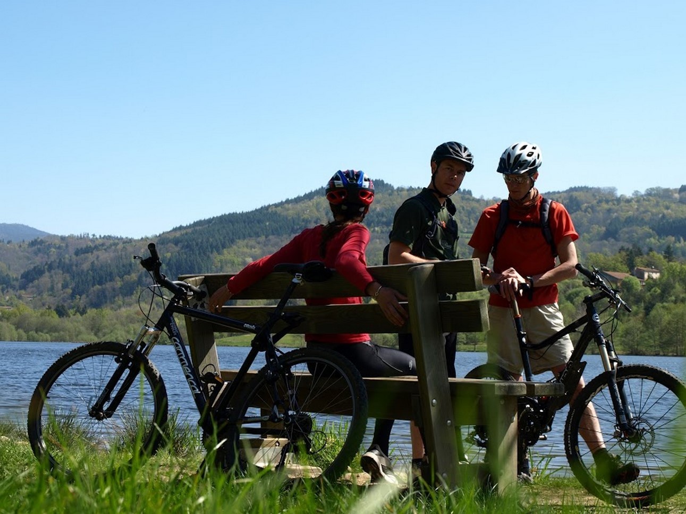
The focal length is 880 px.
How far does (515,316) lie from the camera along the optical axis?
542 cm

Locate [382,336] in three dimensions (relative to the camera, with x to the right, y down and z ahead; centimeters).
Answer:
(329, 656, 7244)

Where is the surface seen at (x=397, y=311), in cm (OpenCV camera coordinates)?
(28, 28, 451)

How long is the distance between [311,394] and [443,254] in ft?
4.70

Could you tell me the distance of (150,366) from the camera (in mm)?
5070

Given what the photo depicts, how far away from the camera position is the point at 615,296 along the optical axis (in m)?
5.09

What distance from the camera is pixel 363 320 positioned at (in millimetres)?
4727

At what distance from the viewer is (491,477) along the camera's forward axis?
4699mm

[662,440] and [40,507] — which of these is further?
[662,440]

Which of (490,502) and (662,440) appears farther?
(662,440)

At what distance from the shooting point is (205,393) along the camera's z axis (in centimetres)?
519

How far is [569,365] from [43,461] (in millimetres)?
3538

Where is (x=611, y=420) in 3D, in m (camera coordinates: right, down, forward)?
(1.55, 0.94, 5.04)

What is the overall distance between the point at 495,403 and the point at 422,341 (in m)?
0.58

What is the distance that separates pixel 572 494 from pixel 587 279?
4.26 ft

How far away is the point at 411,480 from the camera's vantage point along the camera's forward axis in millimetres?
3744

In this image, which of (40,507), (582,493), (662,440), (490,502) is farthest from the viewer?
(582,493)

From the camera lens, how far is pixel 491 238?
5.63 meters

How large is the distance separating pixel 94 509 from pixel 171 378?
32.3 m

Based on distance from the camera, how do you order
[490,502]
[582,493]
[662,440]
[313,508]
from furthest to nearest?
1. [582,493]
2. [662,440]
3. [490,502]
4. [313,508]

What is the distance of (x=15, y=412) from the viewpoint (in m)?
14.6

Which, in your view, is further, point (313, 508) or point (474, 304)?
point (474, 304)

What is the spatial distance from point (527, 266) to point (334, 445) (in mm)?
1804
